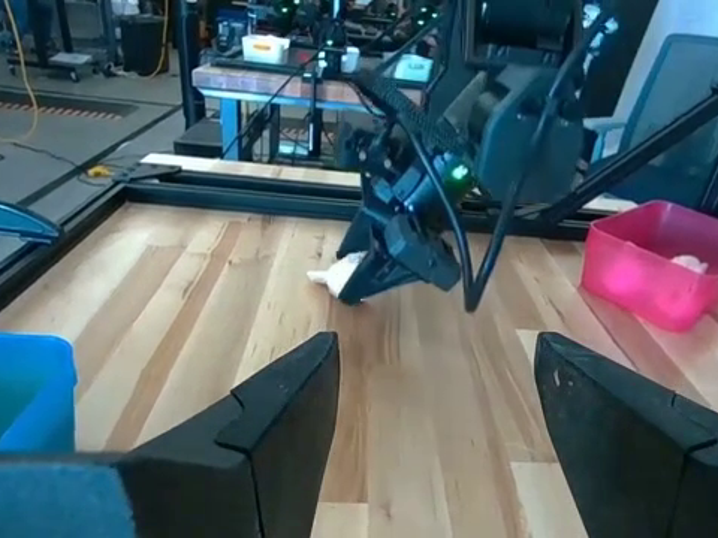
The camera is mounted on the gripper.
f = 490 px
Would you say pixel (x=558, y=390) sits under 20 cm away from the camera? yes
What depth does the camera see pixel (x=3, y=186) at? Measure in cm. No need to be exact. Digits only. 276
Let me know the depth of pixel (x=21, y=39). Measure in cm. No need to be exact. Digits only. 463
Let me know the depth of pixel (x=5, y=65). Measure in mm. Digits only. 4738
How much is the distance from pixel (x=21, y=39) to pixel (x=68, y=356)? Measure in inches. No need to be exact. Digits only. 223
